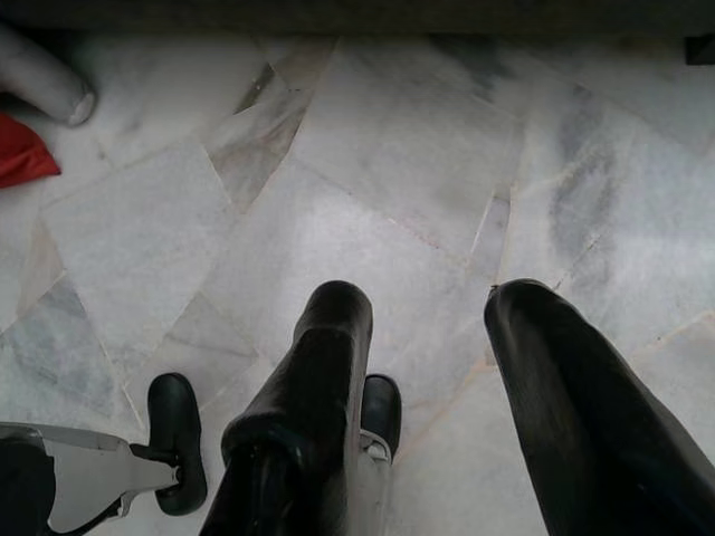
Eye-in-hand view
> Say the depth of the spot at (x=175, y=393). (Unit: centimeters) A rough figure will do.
About 64 cm
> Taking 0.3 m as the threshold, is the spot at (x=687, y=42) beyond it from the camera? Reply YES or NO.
YES
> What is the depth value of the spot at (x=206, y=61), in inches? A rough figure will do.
About 30 in
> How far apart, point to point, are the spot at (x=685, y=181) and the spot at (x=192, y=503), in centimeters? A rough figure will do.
About 83 cm
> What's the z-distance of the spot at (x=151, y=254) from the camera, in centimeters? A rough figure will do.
About 71 cm
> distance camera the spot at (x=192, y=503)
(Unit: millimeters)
About 612 mm
